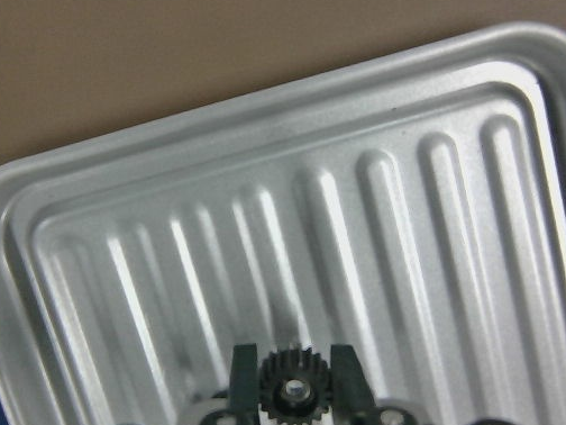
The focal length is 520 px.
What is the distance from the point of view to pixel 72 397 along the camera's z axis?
6.72 inches

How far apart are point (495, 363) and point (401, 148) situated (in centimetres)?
8.0

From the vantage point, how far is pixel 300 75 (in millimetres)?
161

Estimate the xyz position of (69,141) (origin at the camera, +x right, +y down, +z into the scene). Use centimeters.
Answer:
(-6.7, -2.2, 15.9)

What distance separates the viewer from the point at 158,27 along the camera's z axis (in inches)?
6.11

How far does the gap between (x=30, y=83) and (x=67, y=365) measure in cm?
9.1

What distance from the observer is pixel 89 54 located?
155mm

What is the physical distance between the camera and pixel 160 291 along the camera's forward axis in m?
0.168

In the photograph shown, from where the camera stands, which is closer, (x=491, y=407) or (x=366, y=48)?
(x=366, y=48)

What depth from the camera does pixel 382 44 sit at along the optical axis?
0.162 meters

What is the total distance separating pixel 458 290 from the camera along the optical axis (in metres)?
0.175

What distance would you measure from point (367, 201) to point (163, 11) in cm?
8.6

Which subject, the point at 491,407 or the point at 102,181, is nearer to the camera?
the point at 102,181

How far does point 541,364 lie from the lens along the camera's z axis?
18.2 centimetres

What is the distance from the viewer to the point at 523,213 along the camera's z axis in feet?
0.566

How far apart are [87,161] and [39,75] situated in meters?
0.030

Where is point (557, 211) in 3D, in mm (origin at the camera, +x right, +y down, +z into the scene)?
(89, 0, 174)

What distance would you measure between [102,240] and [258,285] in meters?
0.052

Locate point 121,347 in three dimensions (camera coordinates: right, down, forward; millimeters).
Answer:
(-53, 44, 170)

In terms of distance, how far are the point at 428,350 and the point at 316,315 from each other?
4.0 centimetres
